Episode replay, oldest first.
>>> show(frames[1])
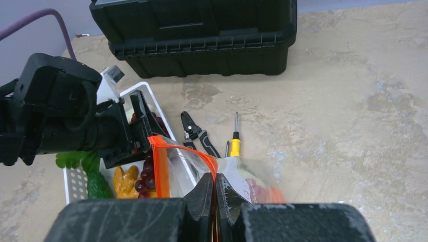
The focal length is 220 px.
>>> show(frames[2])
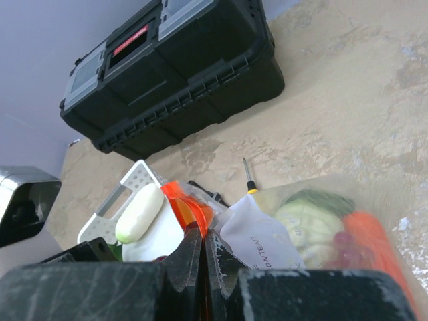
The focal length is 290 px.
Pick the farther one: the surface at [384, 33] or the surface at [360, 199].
the surface at [384, 33]

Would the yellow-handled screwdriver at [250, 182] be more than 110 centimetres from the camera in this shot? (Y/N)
N

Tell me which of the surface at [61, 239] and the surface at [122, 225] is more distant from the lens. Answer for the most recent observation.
the surface at [61, 239]

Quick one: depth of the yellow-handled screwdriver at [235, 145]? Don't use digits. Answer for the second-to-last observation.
forty-two centimetres

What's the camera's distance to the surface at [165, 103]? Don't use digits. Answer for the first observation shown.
fifty-four centimetres

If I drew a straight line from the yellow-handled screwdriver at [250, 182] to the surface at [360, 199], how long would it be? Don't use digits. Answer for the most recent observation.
sixteen centimetres

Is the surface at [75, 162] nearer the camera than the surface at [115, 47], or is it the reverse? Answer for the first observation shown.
the surface at [75, 162]

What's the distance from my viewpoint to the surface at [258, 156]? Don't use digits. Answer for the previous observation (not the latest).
forty-one centimetres

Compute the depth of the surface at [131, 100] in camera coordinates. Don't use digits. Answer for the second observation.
fifty-two centimetres

